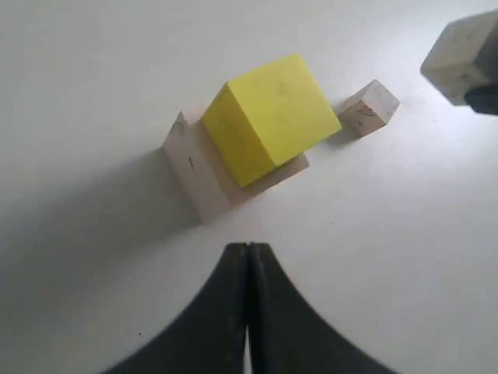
[request] If the small cube near (x=369, y=111) and the yellow cube near (x=270, y=113) swapped places, would the small cube near (x=369, y=111) end up farther from the camera than it is now?
Options: no | yes
[reply] no
[request] If the wrist turned the camera away from the small cube near (x=369, y=111), would it be turning right or left?
Options: left | right
[reply] left
[request] Sweeping the yellow cube near (x=270, y=113) farther from the small cube near (x=369, y=111): fingers go on which side of the yellow cube near (x=270, y=113), right or left, in the camera view?
Options: left | right
[reply] right
[request] A rope from the camera is just long enough to reach the small cube near (x=369, y=111). Would it reach the yellow cube near (x=270, y=113) too?
Options: no | yes
[reply] yes
